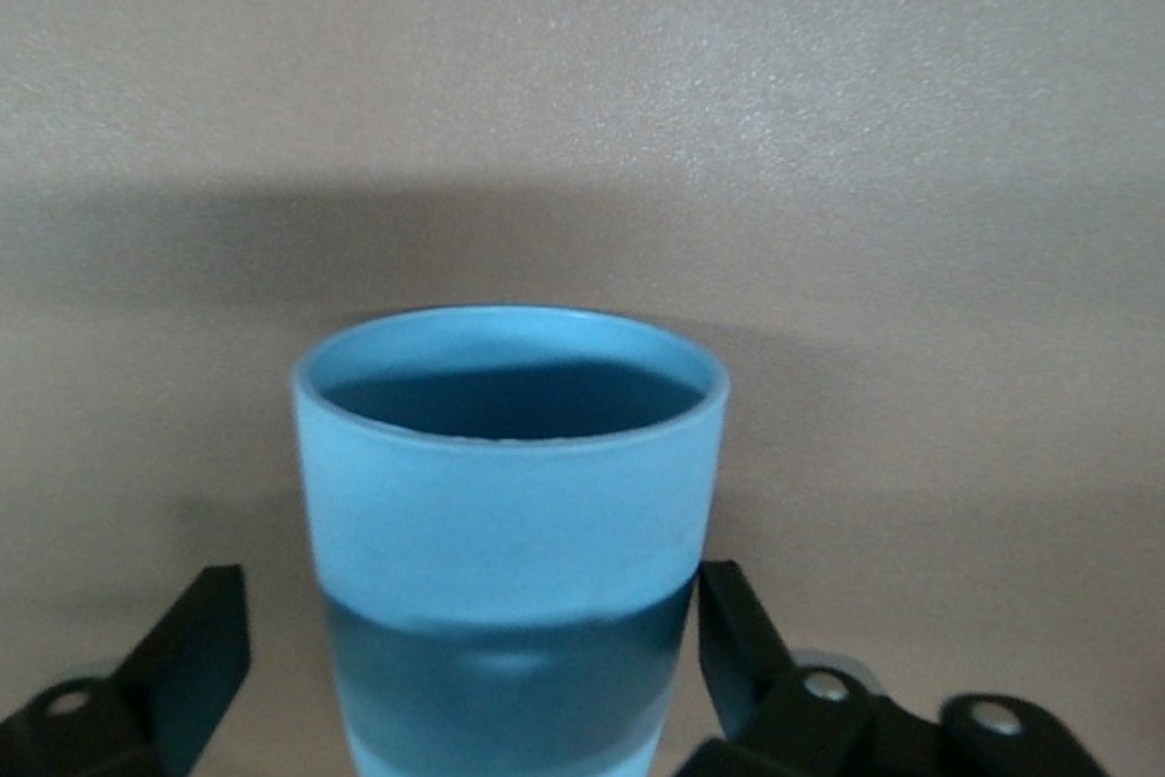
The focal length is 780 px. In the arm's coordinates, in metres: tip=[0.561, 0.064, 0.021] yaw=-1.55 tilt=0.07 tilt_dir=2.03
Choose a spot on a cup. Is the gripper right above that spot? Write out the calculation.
Cup: pixel (512, 492)
Spot straight below the gripper: (474, 586)
Gap right in the image: about 0.011 m
Gap up in the image: about 0.038 m
Image right, in the arm's axes = (cos(yaw), sin(yaw)) = (cos(-1.55), sin(-1.55)) = (0.021, -1.000)
Image up, in the arm's axes = (-sin(yaw), cos(yaw)) = (1.000, 0.021)
Move = gap right * image right + gap up * image up = 0.011 * (0.021, -1.000) + 0.038 * (1.000, 0.021) = (0.038, -0.010) m
New position = tip + move = (0.561, 0.064) + (0.038, -0.010) = (0.599, 0.054) m
Length of the move = sqrt(0.038^2 + (-0.010)^2) = 0.039 m
Lined up (within 0.02 m)? 0.039 >= 0.02, so no
